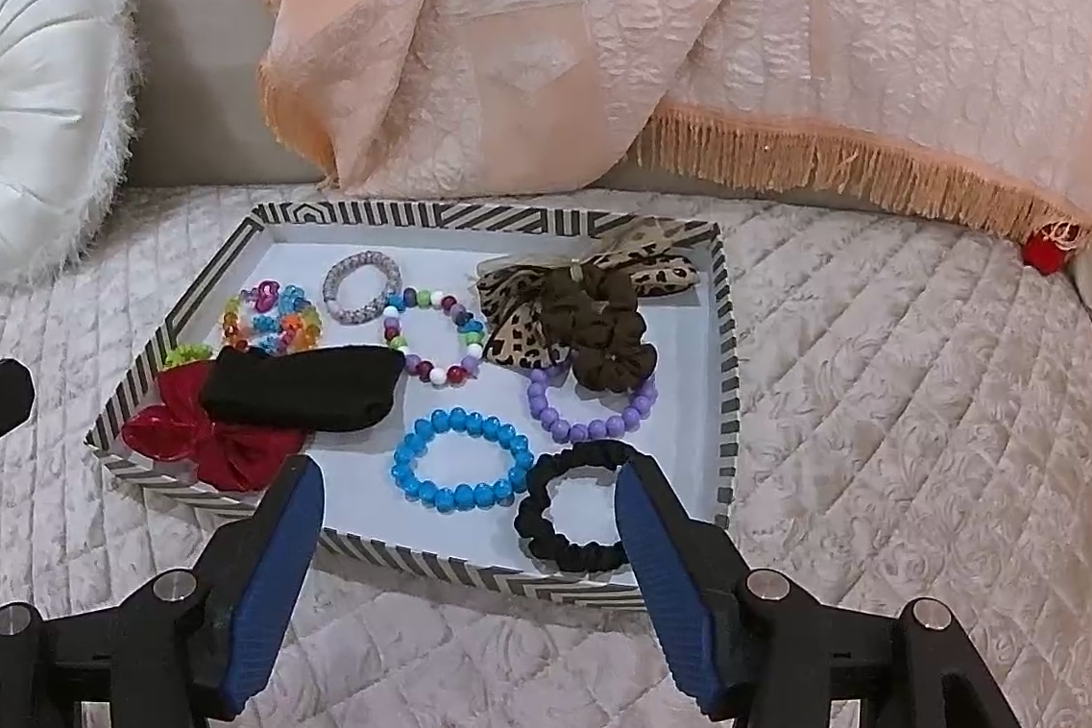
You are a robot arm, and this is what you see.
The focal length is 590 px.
Which way should the wrist shift in the image, left or right, to go from hovering above the red bow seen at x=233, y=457 to hovering above the brown scrunchie seen at x=612, y=357?
=> right
Would choosing the red bow be an error if the request was for whichever of the red bow and the black scrunchie seen at x=607, y=452 is further right in the image?
=> yes
Would rotating the camera to the left push the white round fluffy cushion seen at x=25, y=97 further from the centre of view?
=> no
Suppose someone pokes the white round fluffy cushion seen at x=25, y=97 so it slides left in the picture; does it go toward the centre or away from the centre of the frame?
=> away from the centre
